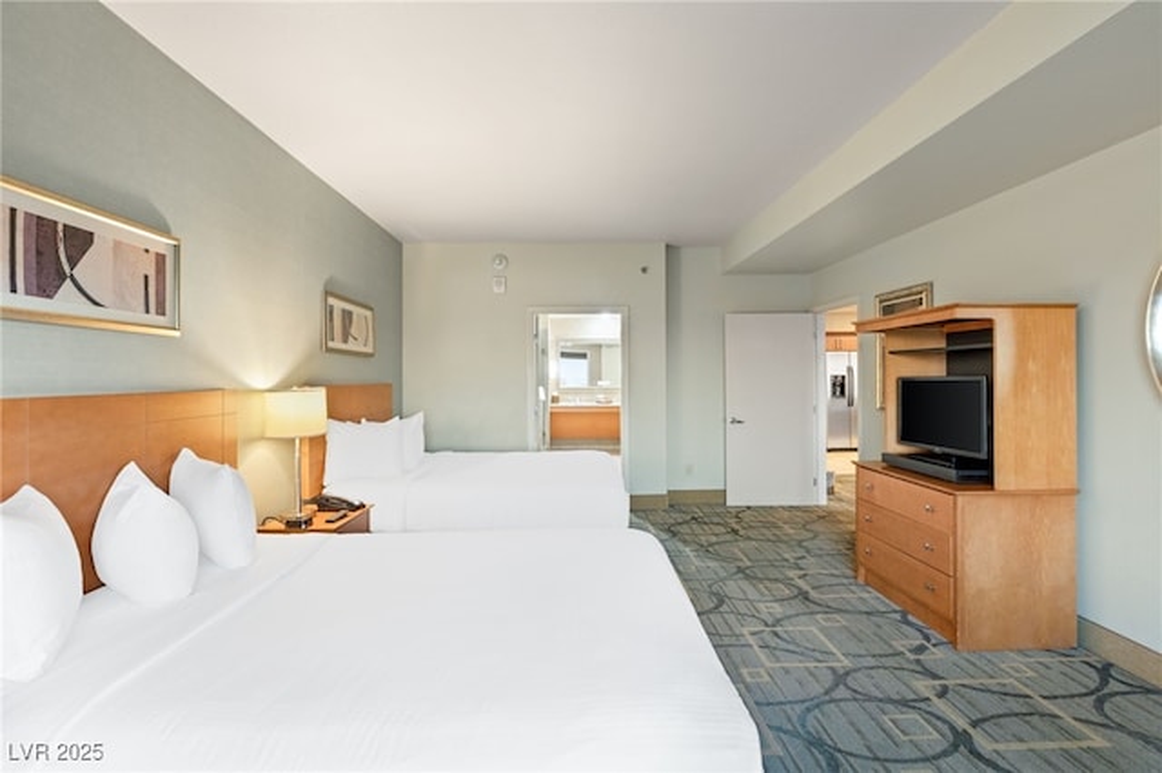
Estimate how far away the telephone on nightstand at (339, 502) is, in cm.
318.9
